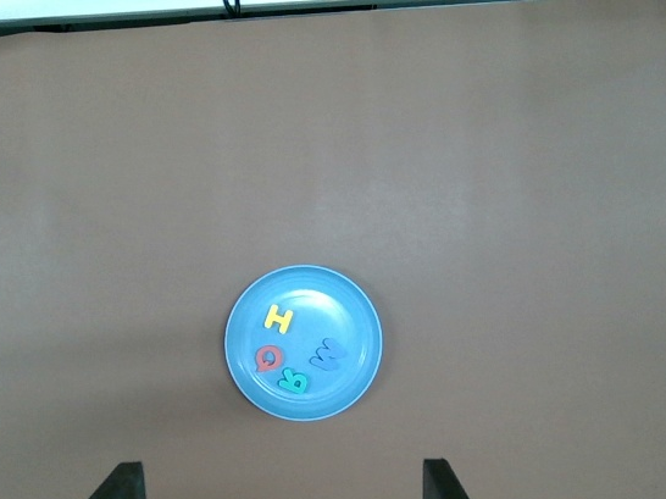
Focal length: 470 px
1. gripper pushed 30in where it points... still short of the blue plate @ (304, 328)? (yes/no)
no
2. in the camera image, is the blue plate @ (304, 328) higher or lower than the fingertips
higher
